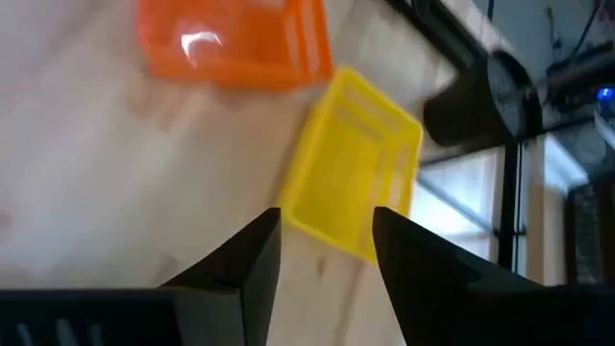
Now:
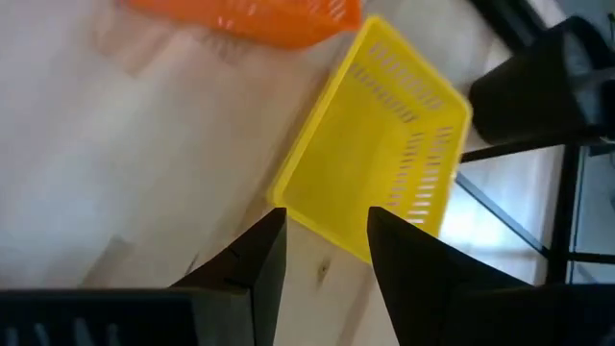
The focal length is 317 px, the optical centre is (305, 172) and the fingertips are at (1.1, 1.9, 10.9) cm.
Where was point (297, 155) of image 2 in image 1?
[300, 177]
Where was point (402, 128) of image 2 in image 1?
[373, 146]
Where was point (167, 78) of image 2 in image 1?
[190, 130]
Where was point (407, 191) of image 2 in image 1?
[382, 195]
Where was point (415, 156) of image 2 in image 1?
[385, 167]
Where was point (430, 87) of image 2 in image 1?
[391, 115]
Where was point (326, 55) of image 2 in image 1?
[306, 93]
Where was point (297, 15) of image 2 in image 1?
[283, 75]
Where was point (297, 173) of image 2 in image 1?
[303, 191]
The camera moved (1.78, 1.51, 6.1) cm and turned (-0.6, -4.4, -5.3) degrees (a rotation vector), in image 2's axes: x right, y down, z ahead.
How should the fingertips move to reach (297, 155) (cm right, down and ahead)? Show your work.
Match in image 1: (300, 177)
Lens distortion: small, but the parallax is too slight for a reliable depth
Depth by eye: about 17.0 cm
Right of the camera = (x - centre x) * depth / focal length = (297 - 305) * 17.0 / 317 = -0.4 cm
Down from the camera = (y - centre y) * depth / focal length = (155 - 172) * 17.0 / 317 = -0.9 cm
Offset = (right, down, depth) - fingertips = (-0.4, -0.9, 17.0) - (1.1, 1.9, 10.9) = (-1.5, -2.8, 6.1) cm
Is that point where the fingertips would close? no
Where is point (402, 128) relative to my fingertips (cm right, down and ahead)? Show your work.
Match in image 1: (373, 146)
Lens distortion: small
Without the rotation = (373, 146) rotated by (0.6, 4.4, 5.3) degrees = (401, 150)
Parallax in y = 150 - 128 = 22 px
Pixels from centre = 150 - 172 = -22 px
Depth = (focal length * move down - pixels from centre * move ahead) / parallax = (317 * 1.51 - (-22) * 6.1) / 22 = (478.67 - (-134.2)) / 22 = 612.87 / 22 = 27.9 cm
Right of the camera = (x - centre x) * depth / focal length = (402 - 305) * 27.9 / 317 = 8.5 cm
Down from the camera = (y - centre y) * depth / focal length = (128 - 172) * 27.9 / 317 = -3.9 cm
Offset = (right, down, depth) - fingertips = (8.5, -3.9, 27.9) - (1.1, 1.9, 10.9) = (7.4, -5.8, 17.0) cm
Is that point where the fingertips would close? no
